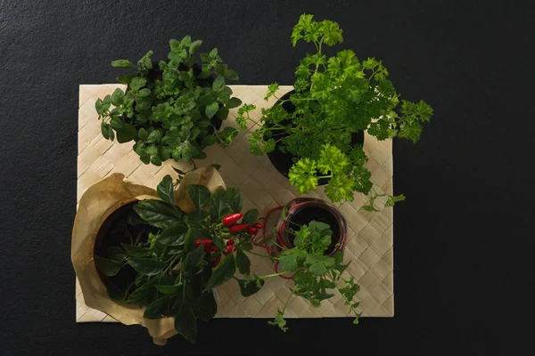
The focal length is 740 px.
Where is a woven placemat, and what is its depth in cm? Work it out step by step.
Pixel: (258, 197)
Opposite edges: (78, 138), (391, 266)
Size in the image = sqrt((391 - 78)**2 + (266 - 138)**2) = 338 px
Physical size ~ 45.0 cm
Depth = focal length * physical size / size in the image = 740 * 45.0 / 338 = 98.5 cm
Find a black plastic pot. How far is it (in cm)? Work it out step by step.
Pixel: (289, 157)
Opposite edges: (264, 138), (362, 143)
Size in the image = sqrt((362 - 264)**2 + (143 - 138)**2) = 98 px
Physical size ~ 12.3 cm
Depth = focal length * physical size / size in the image = 740 * 12.3 / 98 = 92.9 cm
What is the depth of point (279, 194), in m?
0.983
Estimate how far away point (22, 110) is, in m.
1.137
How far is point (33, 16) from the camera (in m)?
1.155
